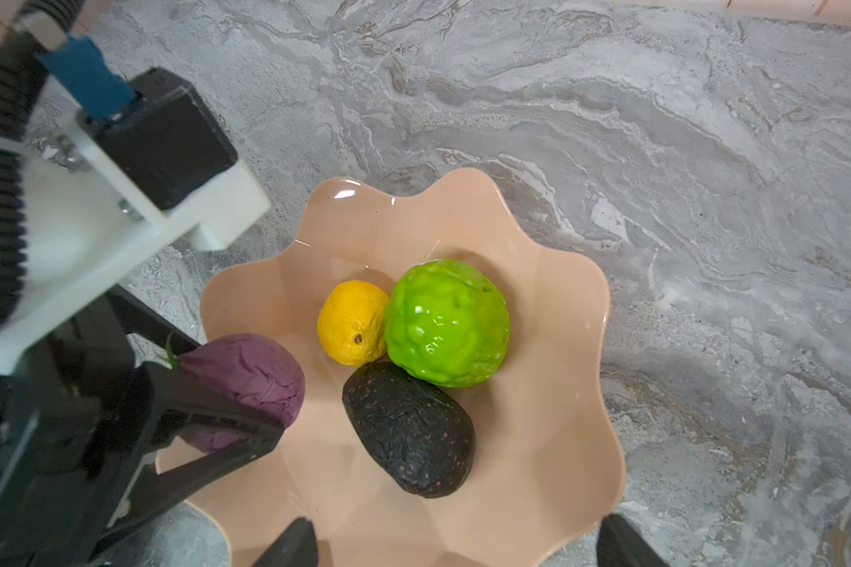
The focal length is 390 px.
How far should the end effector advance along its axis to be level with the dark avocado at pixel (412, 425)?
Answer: Around 9.5 centimetres.
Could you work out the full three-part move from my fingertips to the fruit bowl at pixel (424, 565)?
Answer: 1.3 centimetres left, 11.3 centimetres down, 6.6 centimetres forward.
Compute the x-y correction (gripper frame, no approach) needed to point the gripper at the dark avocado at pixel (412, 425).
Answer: 1.9 centimetres left, 5.0 centimetres down.
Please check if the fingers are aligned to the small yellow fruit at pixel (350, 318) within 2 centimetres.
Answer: Nope.
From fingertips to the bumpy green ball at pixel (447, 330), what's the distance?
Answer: Around 11.1 centimetres.
